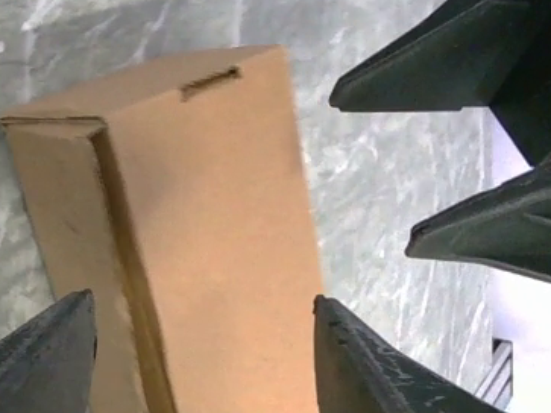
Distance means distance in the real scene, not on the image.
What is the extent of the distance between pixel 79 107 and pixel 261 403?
124 millimetres

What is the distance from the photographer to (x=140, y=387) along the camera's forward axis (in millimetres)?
196

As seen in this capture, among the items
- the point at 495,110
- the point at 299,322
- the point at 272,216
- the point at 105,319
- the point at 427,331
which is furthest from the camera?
the point at 427,331

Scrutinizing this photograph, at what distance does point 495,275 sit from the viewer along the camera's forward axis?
744 mm

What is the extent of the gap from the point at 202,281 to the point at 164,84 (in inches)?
2.43

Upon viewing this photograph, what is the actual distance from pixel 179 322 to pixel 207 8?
5.66 inches

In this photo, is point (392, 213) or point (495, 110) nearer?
point (495, 110)

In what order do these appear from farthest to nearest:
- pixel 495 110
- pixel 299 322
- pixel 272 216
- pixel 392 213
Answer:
pixel 392 213 → pixel 495 110 → pixel 299 322 → pixel 272 216

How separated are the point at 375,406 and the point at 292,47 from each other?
27.0 centimetres

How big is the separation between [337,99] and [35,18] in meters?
0.112

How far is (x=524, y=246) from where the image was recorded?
0.222 m

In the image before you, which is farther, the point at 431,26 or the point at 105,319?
the point at 431,26

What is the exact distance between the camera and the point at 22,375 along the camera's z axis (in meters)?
0.094

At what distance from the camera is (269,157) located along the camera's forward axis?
22.7cm

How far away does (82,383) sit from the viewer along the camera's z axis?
13.4 cm

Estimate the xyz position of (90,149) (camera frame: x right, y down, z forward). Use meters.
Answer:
(-0.049, -0.015, 0.171)

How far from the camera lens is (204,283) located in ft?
0.673

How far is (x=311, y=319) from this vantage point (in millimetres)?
258

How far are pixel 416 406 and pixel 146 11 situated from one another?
0.666ft

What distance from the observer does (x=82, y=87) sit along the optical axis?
0.215 metres

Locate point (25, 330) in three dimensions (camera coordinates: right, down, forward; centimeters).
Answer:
(-4.5, 2.2, 11.3)

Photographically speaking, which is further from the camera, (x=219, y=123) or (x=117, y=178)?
(x=219, y=123)

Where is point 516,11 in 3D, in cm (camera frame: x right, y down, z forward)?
(8.7, -7.1, 24.6)
